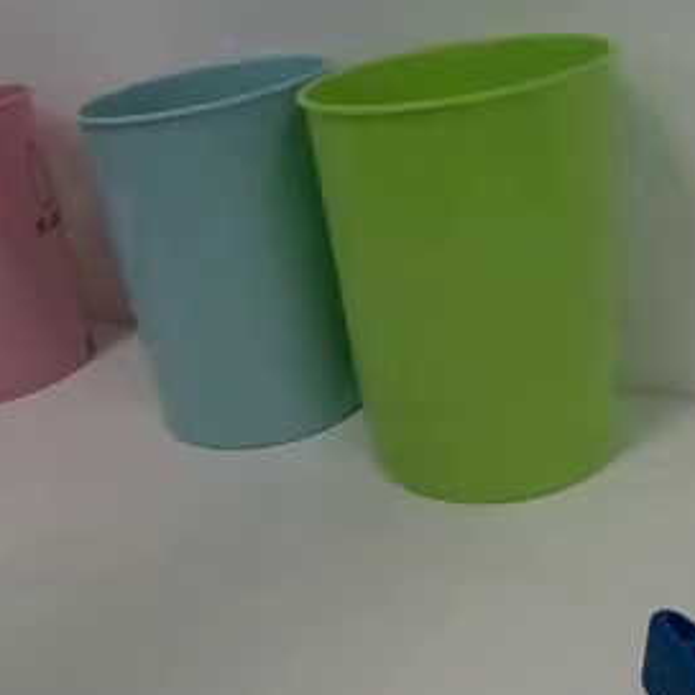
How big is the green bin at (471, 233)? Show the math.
True size ≈ 24.8 cm
Edge pixels: (450, 48), (539, 491)
Apparent size = √((539 − 450)² + (491 − 48)²) = 452 px
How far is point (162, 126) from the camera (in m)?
0.534
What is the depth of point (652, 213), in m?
0.555
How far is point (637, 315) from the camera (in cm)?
59.1
